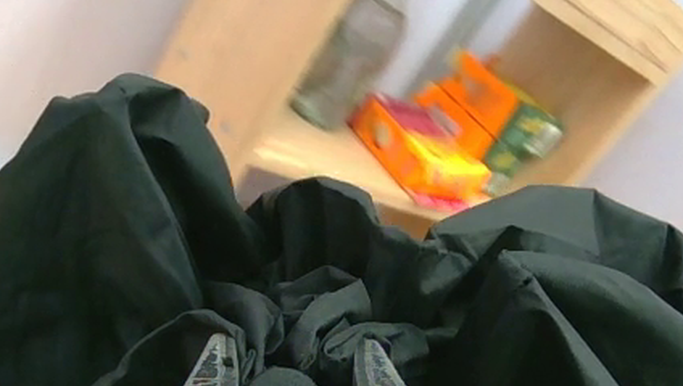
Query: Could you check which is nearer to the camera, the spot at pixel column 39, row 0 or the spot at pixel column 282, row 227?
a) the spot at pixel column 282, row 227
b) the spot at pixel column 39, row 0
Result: a)
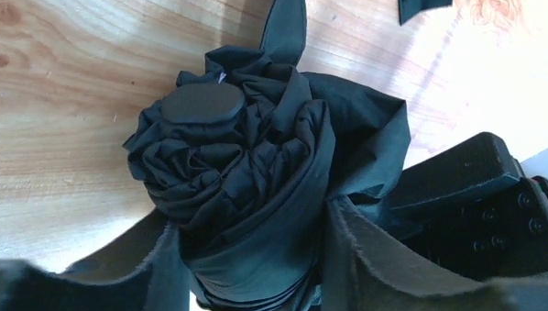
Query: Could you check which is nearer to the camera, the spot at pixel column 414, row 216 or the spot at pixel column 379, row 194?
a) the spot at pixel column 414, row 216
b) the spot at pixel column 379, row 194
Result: b)
